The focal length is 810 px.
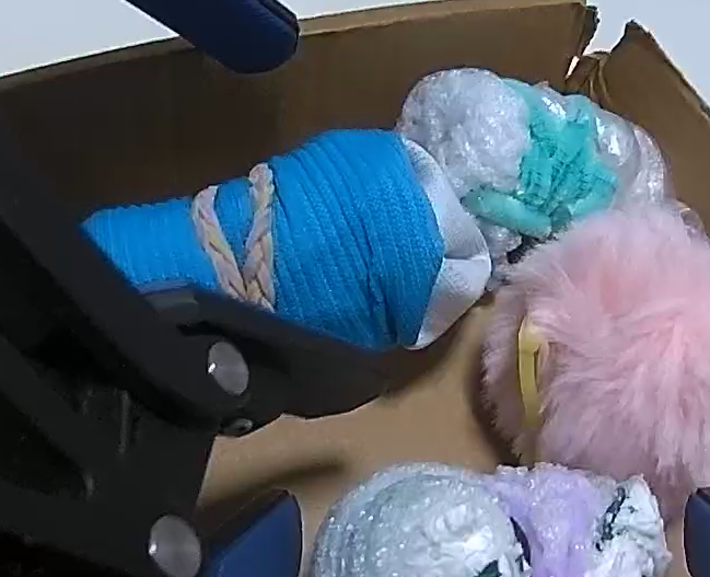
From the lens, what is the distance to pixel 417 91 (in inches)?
7.92

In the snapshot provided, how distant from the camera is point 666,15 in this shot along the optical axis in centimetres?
31.5

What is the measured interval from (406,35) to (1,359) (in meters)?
0.158

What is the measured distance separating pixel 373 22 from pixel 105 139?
7.3 cm

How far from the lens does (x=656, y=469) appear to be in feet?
0.488

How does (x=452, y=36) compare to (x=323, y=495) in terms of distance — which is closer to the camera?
(x=323, y=495)

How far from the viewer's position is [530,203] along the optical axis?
0.182 m

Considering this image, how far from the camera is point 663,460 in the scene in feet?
0.487

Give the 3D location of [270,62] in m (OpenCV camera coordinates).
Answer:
(-0.018, -0.047, 0.166)

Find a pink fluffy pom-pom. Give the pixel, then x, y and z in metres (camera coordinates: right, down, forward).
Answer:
[641,336], at (0.056, 0.009, 0.154)

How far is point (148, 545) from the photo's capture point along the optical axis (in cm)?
8.4

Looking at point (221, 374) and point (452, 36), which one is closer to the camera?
point (221, 374)

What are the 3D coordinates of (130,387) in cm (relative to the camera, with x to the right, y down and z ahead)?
(-2.7, 1.1, 9.4)

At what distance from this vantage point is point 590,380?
0.156 m

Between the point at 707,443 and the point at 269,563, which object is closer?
the point at 269,563

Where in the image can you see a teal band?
[532, 150]

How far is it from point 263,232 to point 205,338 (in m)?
0.062

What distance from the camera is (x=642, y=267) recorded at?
0.161 meters

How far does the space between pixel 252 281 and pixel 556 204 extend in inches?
2.85

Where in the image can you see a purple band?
(560, 554)

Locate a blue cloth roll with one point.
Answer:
[323,242]
